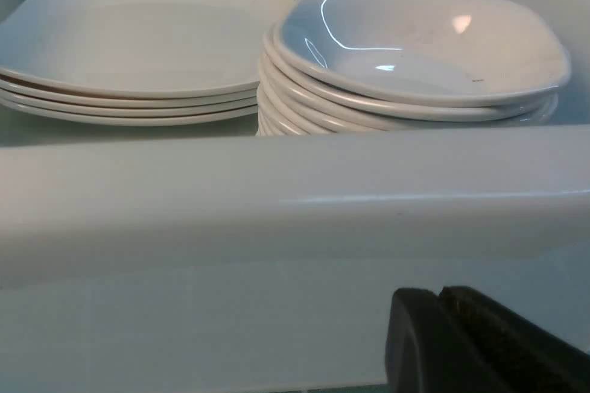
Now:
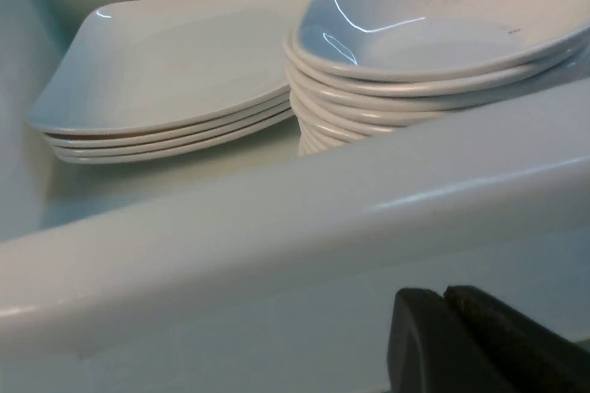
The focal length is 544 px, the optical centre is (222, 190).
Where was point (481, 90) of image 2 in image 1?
[442, 122]
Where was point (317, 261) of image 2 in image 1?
[275, 237]
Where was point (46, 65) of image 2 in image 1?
[2, 4]
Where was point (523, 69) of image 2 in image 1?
[485, 111]
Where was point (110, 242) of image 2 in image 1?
[62, 172]
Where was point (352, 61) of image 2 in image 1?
[326, 69]
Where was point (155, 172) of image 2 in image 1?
[96, 139]
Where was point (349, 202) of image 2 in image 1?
[320, 185]
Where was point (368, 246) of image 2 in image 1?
[328, 232]
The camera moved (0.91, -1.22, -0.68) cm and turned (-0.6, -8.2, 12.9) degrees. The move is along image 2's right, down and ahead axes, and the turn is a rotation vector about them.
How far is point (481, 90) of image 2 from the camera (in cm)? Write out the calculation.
Match in image 1: (442, 122)
Lens distortion: small
Without the rotation = (442, 122) rotated by (0.6, 8.2, -12.9) degrees = (515, 51)
Parallax in y = 51 − 90 = -39 px
Pixels from centre = 51 − 190 = -139 px
Depth = (focal length × move down − pixels from centre × move ahead) ÷ parallax = (544 × (-1.22) − (-139) × (-0.68)) ÷ (-39) = (-663.68 − 94.52) ÷ (-39) = -758.2 ÷ (-39) = 19.4 cm
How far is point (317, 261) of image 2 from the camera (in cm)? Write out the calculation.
Match in image 1: (275, 237)
Lens distortion: small
Without the rotation = (275, 237) rotated by (0.6, 8.2, -12.9) degrees = (363, 210)
Parallax in y = 210 − 261 = -51 px
Pixels from centre = 210 − 190 = 20 px
Depth = (focal length × move down − pixels from centre × move ahead) ÷ parallax = (544 × (-1.22) − 20 × (-0.68)) ÷ (-51) = (-663.68 − (-13.6)) ÷ (-51) = -650.08 ÷ (-51) = 12.7 cm
